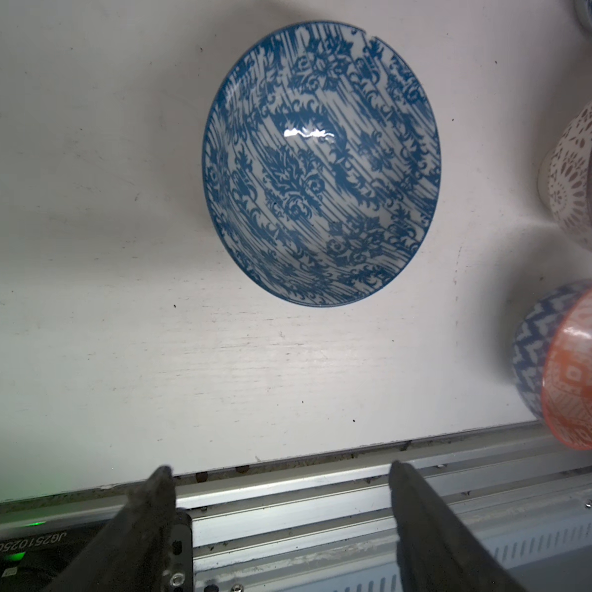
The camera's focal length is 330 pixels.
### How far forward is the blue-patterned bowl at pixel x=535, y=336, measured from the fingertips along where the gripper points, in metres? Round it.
0.13 metres more.

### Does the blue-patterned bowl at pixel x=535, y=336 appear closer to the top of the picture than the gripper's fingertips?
Yes.

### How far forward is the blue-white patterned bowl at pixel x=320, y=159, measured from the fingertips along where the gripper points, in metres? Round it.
0.15 metres more.

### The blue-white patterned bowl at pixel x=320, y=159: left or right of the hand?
Confirmed: right.

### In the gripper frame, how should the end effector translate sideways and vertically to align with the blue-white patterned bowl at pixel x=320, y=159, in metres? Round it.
The alignment correction needed for the blue-white patterned bowl at pixel x=320, y=159 in the end effector's frame is 0.02 metres right and 0.06 metres up.

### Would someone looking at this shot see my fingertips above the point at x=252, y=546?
Yes.

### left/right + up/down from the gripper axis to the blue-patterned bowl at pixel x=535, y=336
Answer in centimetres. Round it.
In the gripper frame, pointing the fingers straight at the blue-patterned bowl at pixel x=535, y=336 calls for a shift of 17 centimetres right and 4 centimetres down.

